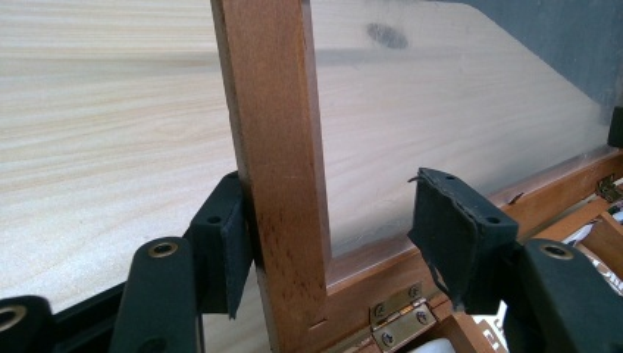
Operator: What's the range from the camera to the brass hinge near x=400, y=315?
Robot: 4 inches
Operator: What depth would a depth sensor at the camera report for the surface at x=149, y=63?
Robot: 8 inches
Operator: Which object has the greater depth, the surface at x=384, y=327 or the surface at x=125, y=24?
Robot: the surface at x=125, y=24
Operator: How far into the scene is the surface at x=52, y=296, counting from the camera?
Robot: 5 inches
Operator: Of the surface at x=219, y=140 and the surface at x=453, y=234, which is a longer way from the camera?
Robot: the surface at x=219, y=140
Operator: I'd like the distance from the camera to the surface at x=199, y=100.
Robot: 8 inches
Operator: Please give distance of the brass hinge near x=400, y=315 from the surface at x=453, y=234.
Robot: 1 inch
